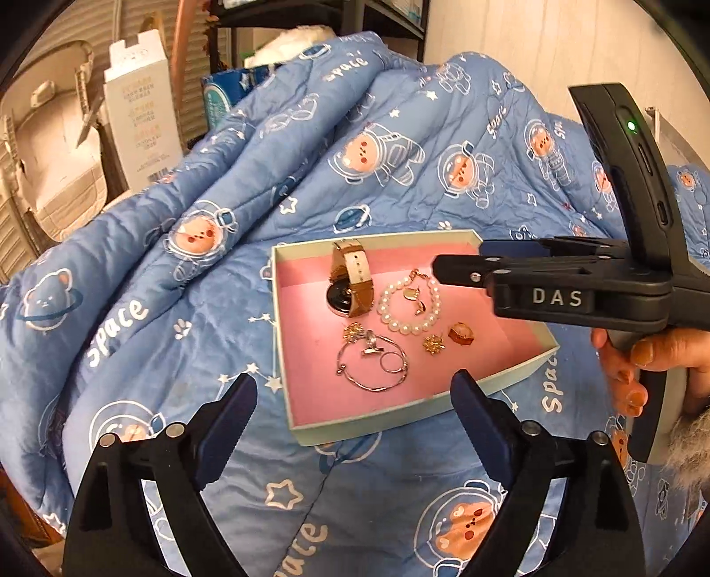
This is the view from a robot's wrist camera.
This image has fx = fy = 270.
**Estimate how far from the lens the spot at pixel 243,368 is. (in cm) Format: JSON**
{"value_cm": 18.7}

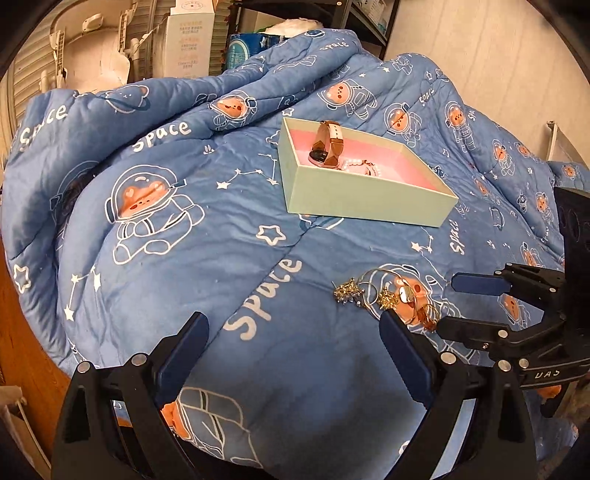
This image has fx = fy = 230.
**Estimate how far from the lens the spot at pixel 402,240 is. (in cm) Format: JSON**
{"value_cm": 21.2}

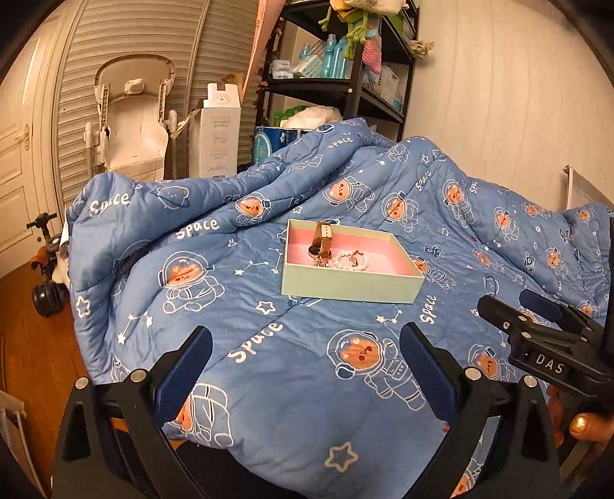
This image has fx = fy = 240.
**Estimate how far from the lens the spot at pixel 492,171 is. (in cm) Format: JSON**
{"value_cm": 103.0}

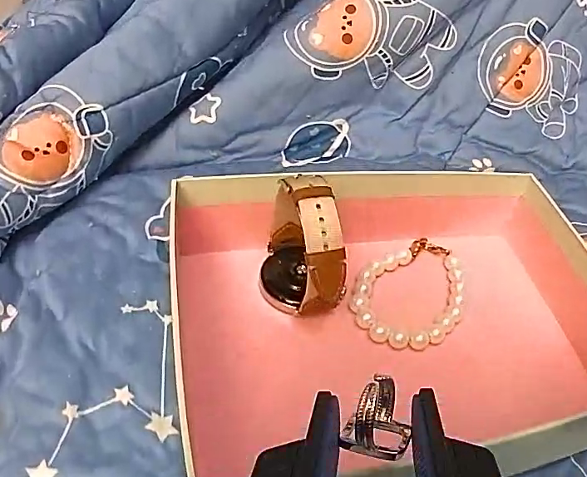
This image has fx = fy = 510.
**Estimate how far from the lens the spot at pixel 177,71 is. (in cm) Format: JSON**
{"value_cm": 28.3}

